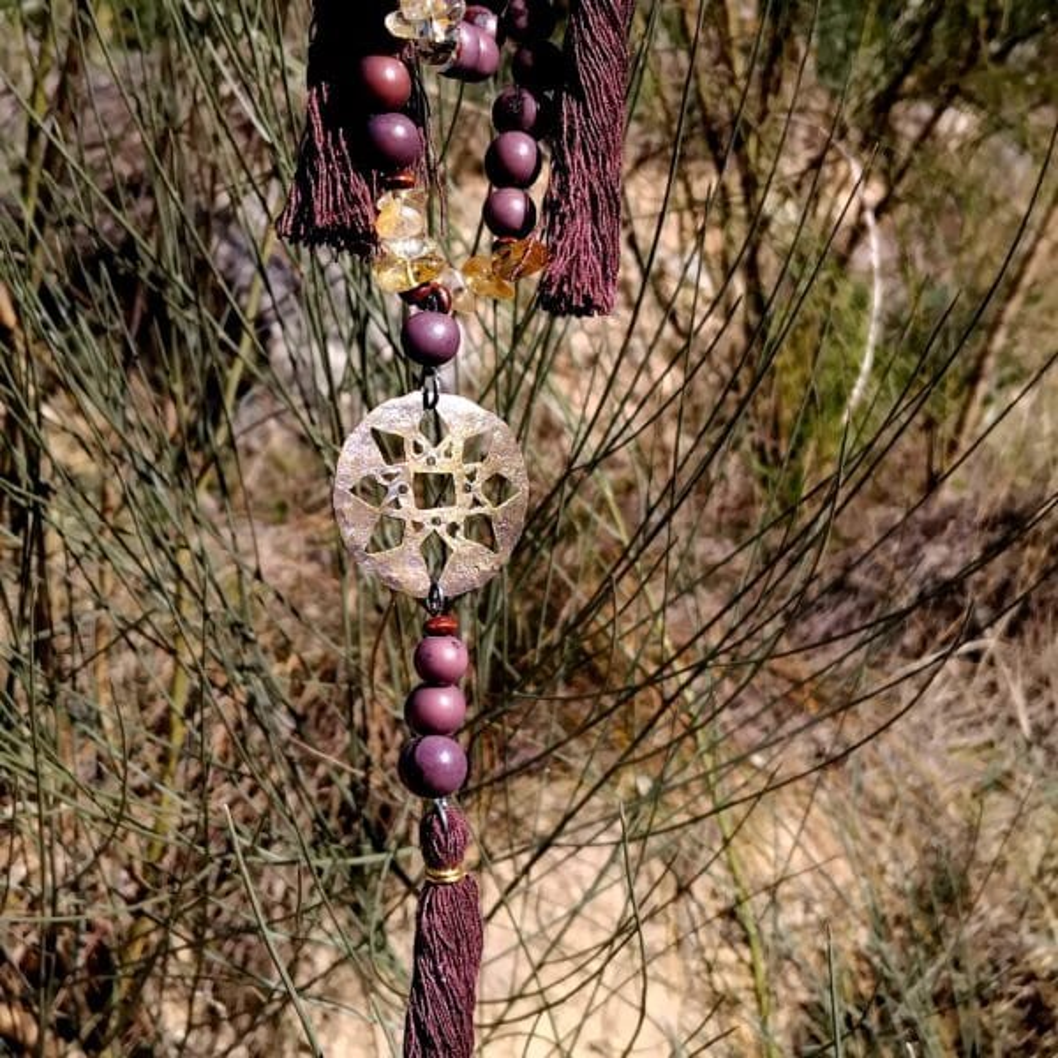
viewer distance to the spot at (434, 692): 365 mm
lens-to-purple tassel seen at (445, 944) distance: 360 mm
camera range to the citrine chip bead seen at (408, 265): 351 mm
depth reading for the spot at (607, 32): 341 mm
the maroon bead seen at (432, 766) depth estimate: 360 mm
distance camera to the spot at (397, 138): 341 mm
